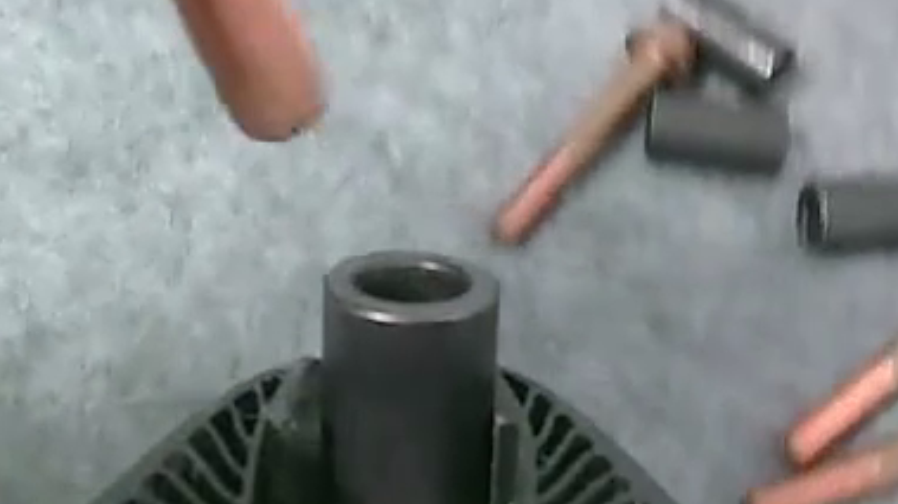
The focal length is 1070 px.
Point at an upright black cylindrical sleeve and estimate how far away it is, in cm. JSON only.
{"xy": [408, 434], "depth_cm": 11.8}
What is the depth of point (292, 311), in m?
0.263
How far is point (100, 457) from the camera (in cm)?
24.6
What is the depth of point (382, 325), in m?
0.114
